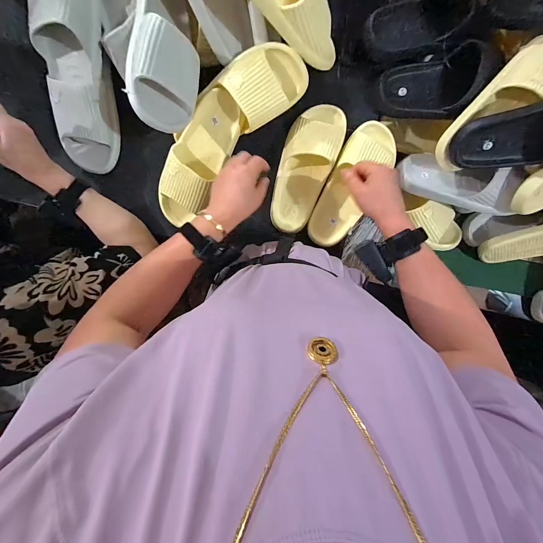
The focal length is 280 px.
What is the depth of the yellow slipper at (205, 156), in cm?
49.7
